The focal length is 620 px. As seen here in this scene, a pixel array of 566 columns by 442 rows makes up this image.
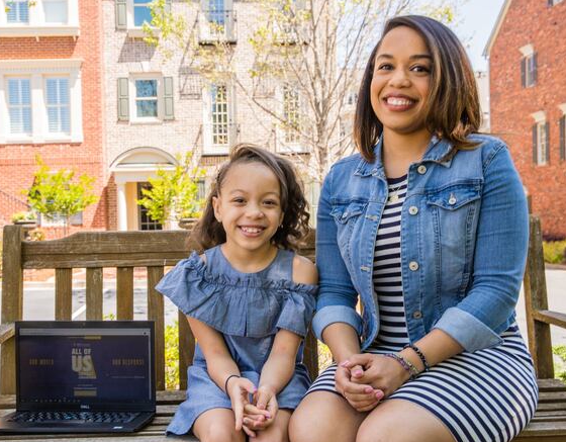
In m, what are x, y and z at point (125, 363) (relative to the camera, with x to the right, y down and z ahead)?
(-0.65, 0.59, 2.57)

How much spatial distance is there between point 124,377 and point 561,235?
2075cm

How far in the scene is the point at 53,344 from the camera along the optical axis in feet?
8.55

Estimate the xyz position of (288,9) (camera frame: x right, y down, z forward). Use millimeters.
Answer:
(67, -2558, 7538)

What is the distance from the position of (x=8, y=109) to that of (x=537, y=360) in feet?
62.1

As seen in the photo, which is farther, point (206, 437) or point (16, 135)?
point (16, 135)

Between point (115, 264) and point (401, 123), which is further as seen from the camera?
point (115, 264)

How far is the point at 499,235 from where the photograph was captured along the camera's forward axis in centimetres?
214

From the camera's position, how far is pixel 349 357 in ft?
7.11

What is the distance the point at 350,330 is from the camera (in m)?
2.32

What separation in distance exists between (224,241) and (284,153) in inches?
341

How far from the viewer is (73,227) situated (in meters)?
18.6

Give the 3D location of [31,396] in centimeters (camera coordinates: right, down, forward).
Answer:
(-106, 74, 261)

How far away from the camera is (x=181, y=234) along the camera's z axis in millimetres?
2921

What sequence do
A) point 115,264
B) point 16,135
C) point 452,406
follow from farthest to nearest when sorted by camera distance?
point 16,135 > point 115,264 > point 452,406

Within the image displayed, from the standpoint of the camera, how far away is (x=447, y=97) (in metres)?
2.22

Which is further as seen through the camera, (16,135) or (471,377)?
(16,135)

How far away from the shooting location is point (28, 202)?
18118 millimetres

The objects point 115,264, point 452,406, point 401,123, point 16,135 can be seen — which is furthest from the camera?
point 16,135

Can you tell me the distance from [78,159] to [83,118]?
1232 mm

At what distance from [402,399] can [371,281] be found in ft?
1.62

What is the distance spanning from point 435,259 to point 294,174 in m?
0.74

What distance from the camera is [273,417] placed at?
2065 mm
